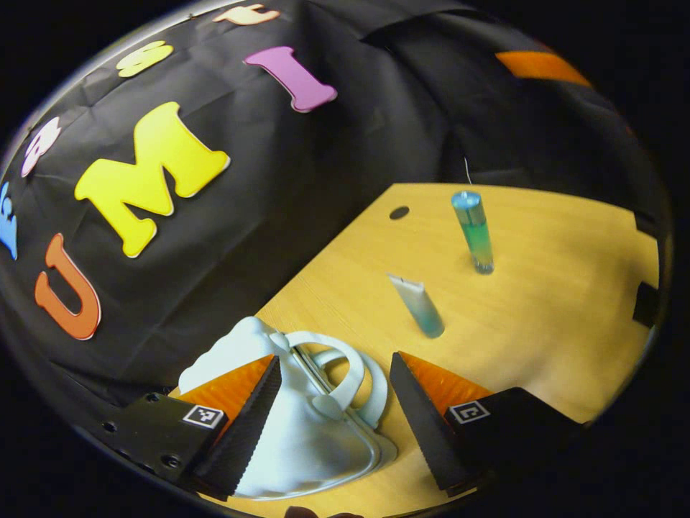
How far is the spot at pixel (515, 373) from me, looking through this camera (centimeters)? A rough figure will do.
17 cm
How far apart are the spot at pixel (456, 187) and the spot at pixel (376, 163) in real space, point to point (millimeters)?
250 mm
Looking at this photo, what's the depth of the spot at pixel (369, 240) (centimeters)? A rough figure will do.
53 cm
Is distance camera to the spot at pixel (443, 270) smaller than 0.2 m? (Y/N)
N
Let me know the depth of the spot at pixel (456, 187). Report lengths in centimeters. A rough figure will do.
51 cm
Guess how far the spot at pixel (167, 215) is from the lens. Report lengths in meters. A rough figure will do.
0.39 m
